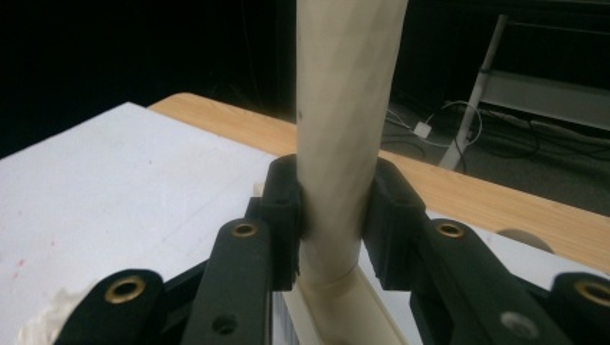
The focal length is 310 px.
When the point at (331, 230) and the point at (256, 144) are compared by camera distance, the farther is the point at (256, 144).
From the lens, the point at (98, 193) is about 12.6 inches away.
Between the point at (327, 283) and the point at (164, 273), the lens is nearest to the point at (327, 283).
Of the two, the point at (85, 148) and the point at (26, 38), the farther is the point at (26, 38).
